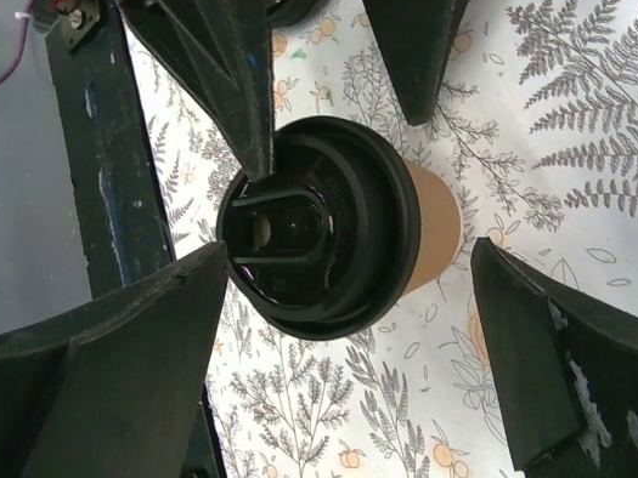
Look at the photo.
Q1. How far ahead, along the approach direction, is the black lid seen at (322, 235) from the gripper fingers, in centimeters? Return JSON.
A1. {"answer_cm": 1.7}

